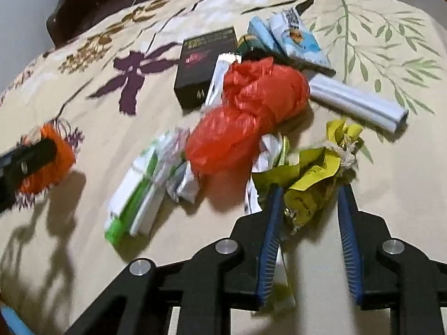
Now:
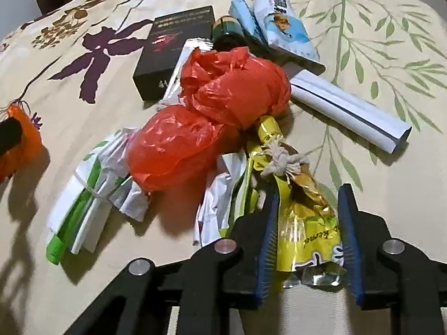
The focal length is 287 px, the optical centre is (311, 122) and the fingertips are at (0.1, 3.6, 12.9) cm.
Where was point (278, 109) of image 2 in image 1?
[301, 105]
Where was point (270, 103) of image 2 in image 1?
[295, 100]
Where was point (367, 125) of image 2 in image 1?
[373, 112]
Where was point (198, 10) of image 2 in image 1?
[222, 31]
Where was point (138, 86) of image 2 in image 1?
[178, 97]
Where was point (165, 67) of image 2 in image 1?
[201, 80]
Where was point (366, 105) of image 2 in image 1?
[371, 98]
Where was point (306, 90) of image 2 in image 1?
[322, 90]
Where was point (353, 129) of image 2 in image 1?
[361, 117]
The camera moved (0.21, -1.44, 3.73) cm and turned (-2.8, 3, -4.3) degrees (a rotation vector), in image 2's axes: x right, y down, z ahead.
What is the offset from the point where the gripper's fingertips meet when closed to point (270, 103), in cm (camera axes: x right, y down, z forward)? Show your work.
In image 1: (295, 100)
Lens distortion: small
Without the rotation = (295, 100) rotated by (2.8, -3, 4.3) degrees = (282, 84)
Parallax in y = 84 - 103 = -19 px
Pixels from centre = 84 - 122 = -38 px
Depth = (focal length * move down - pixels from centre * move ahead) / parallax = (287 * (-1.44) - (-38) * 3.73) / (-19) = (-413.28 - (-141.74)) / (-19) = -271.54 / (-19) = 14.3 cm
Right of the camera = (x - centre x) * depth / focal length = (270 - 311) * 14.3 / 287 = -2.0 cm
Down from the camera = (y - centre y) * depth / focal length = (103 - 122) * 14.3 / 287 = -0.9 cm
Offset = (right, down, depth) - fingertips = (-2.0, -0.9, 14.3) - (0.1, 3.6, 12.9) = (-2.1, -4.5, 1.4) cm
Between the fingers? no
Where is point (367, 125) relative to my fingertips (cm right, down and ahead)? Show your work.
In image 1: (373, 112)
Lens distortion: small
Without the rotation = (373, 112) rotated by (2.8, -3, 4.3) degrees = (359, 102)
Parallax in y = 102 - 125 = -23 px
Pixels from centre = 102 - 122 = -20 px
Depth = (focal length * move down - pixels from centre * move ahead) / parallax = (287 * (-1.44) - (-20) * 3.73) / (-23) = (-413.28 - (-74.6)) / (-23) = -338.68 / (-23) = 14.7 cm
Right of the camera = (x - centre x) * depth / focal length = (367 - 311) * 14.7 / 287 = 2.9 cm
Down from the camera = (y - centre y) * depth / focal length = (125 - 122) * 14.7 / 287 = 0.2 cm
Offset = (right, down, depth) - fingertips = (2.9, 0.2, 14.7) - (0.1, 3.6, 12.9) = (2.8, -3.4, 1.8) cm
Between the fingers? no
